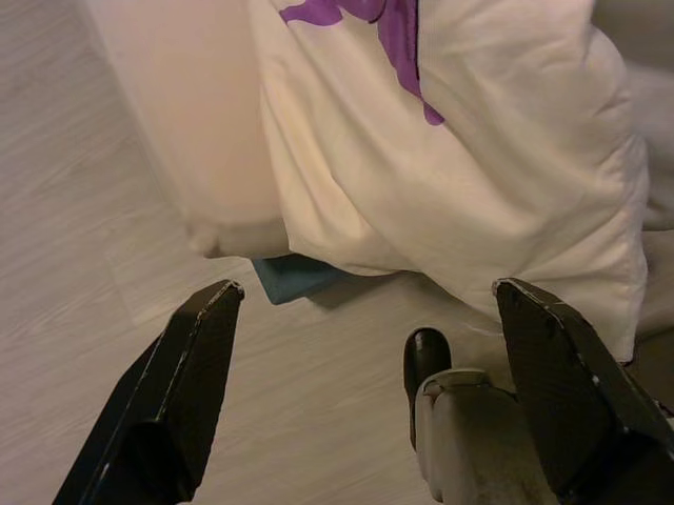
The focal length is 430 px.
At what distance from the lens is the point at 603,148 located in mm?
147

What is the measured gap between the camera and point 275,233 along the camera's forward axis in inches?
14.54

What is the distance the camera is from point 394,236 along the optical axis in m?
0.219

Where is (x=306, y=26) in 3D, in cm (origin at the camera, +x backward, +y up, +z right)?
(-23.4, 12.3, -1.8)

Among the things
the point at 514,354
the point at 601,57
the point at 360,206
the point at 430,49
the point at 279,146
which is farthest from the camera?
the point at 279,146

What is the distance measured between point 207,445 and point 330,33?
0.668 ft

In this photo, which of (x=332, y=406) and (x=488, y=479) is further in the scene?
(x=332, y=406)

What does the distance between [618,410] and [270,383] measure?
2.414 feet

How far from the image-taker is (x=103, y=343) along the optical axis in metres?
0.779

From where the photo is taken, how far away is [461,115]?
15.5 cm

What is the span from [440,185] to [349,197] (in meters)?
0.068

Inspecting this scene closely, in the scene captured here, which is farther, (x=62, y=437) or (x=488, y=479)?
(x=62, y=437)

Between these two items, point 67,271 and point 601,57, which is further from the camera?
point 67,271

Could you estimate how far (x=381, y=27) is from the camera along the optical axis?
0.586 feet

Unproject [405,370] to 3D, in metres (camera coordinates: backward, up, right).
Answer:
(-0.714, -0.191, 0.108)

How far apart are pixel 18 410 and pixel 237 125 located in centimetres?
77.6

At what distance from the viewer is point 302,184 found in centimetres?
26.8

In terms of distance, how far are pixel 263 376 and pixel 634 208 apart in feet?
2.219

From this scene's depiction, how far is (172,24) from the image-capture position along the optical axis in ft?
1.070

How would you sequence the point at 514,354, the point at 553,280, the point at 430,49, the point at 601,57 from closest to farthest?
1. the point at 514,354
2. the point at 601,57
3. the point at 430,49
4. the point at 553,280

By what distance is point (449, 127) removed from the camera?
17.3 cm

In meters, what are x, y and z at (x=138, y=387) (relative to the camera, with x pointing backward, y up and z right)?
(-0.071, -0.022, -0.033)

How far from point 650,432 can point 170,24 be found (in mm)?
373
